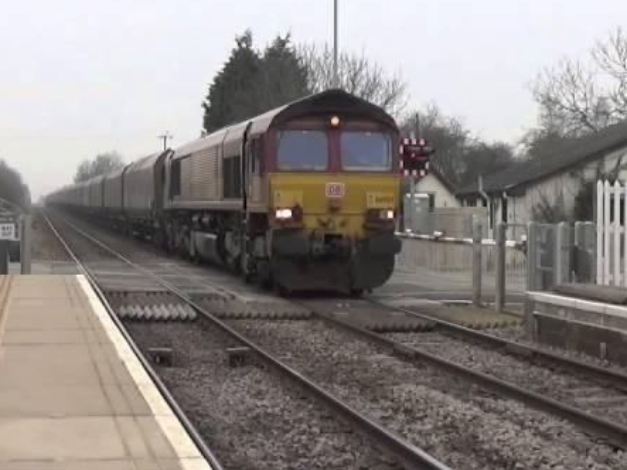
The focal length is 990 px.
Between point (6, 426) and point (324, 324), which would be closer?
point (6, 426)

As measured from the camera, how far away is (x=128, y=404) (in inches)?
261

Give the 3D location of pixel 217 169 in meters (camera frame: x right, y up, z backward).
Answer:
(-1.99, 1.36, -20.50)

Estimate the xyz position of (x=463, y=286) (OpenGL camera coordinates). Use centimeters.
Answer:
(309, -106, -2059)

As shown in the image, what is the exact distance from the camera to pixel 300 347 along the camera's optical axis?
12.1m

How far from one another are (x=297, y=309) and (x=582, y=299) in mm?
4974

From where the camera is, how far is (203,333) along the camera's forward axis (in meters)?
13.0

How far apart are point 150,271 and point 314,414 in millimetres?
15552

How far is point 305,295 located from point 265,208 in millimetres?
2177

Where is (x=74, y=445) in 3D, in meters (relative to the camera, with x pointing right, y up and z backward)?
(-1.34, -1.17, -5.55)

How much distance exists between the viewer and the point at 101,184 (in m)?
53.3

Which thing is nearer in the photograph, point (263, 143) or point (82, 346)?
point (82, 346)

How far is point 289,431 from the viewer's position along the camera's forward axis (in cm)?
764

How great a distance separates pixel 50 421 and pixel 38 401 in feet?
2.03

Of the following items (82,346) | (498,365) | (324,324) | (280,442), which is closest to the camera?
(280,442)

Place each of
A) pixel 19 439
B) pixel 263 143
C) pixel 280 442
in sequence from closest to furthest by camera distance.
pixel 19 439, pixel 280 442, pixel 263 143

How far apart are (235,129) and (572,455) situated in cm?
1360

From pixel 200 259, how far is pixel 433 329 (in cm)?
1218

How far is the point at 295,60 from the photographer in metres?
56.3

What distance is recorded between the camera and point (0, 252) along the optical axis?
765 inches

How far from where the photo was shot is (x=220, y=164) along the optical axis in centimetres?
2021

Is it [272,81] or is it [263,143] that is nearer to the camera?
[263,143]

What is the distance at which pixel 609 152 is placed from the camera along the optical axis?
3994 centimetres
